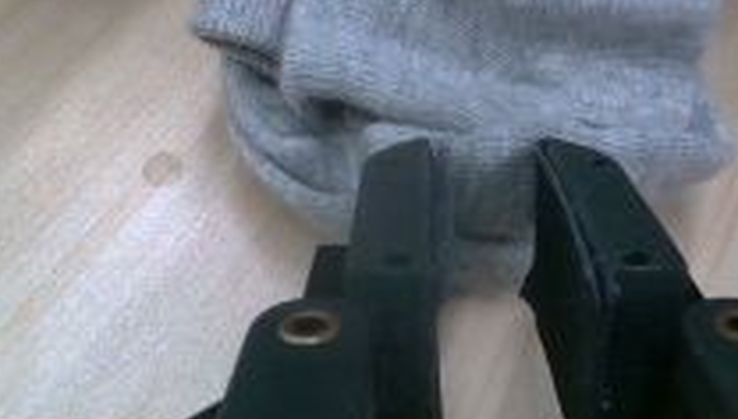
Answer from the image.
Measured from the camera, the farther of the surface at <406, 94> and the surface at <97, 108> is the surface at <97, 108>.
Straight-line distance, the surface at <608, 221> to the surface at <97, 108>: 3 in.
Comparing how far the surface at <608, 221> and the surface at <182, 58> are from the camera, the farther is the surface at <182, 58>.
